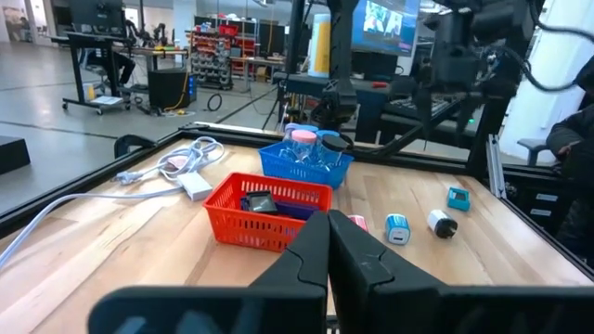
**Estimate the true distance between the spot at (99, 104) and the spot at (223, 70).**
about 2.025 meters

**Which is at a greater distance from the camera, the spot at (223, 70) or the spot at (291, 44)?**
the spot at (223, 70)

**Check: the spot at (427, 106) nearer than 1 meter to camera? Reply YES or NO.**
YES

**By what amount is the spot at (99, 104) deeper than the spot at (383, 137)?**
about 2.797 meters

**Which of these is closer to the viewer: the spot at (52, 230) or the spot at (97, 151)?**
the spot at (52, 230)

